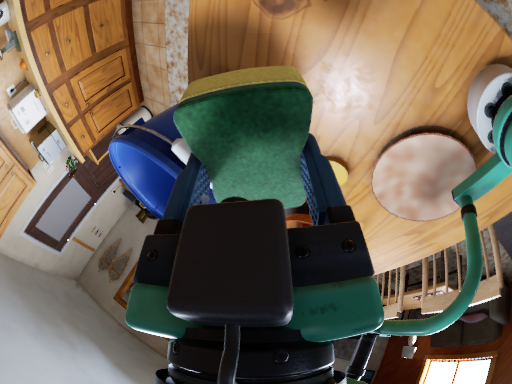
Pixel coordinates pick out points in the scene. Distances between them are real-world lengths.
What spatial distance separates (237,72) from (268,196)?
81 mm

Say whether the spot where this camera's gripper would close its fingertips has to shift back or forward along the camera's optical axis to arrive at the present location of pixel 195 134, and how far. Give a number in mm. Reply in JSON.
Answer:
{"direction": "back", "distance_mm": 34}

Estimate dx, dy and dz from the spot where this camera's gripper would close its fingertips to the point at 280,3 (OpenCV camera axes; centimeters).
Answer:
(4.0, -27.1, 9.5)

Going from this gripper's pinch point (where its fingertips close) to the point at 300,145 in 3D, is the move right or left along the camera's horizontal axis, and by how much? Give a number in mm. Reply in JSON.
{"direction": "right", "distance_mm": 24}

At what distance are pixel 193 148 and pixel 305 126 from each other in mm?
56

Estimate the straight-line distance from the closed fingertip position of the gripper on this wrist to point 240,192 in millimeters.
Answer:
29

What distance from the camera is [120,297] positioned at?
2408 millimetres

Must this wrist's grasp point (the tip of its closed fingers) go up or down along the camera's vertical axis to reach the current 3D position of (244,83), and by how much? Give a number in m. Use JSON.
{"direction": "up", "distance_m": 0.021}

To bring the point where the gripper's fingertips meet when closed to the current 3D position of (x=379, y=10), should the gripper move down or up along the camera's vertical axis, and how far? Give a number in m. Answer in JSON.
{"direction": "up", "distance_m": 0.229}

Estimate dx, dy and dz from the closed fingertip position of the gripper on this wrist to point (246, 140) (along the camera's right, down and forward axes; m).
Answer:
(-0.003, 0.002, -0.029)

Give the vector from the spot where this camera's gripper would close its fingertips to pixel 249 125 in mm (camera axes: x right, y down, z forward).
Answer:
(-1, -4, -36)

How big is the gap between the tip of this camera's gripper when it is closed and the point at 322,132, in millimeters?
306

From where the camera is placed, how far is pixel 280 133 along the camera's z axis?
0.09 meters

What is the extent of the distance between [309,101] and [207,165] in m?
0.06

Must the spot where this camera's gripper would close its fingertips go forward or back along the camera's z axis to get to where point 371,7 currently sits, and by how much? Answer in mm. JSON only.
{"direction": "forward", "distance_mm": 41}

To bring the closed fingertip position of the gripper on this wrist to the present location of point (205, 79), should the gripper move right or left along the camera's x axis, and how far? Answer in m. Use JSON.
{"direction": "left", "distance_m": 0.025}

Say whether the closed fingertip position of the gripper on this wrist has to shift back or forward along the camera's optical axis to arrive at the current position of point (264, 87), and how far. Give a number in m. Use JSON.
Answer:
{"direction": "back", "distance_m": 0.050}

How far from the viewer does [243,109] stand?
8.2 cm

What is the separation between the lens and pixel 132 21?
3.326 ft

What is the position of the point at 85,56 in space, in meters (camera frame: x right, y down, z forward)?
(-1.194, -0.949, 0.821)
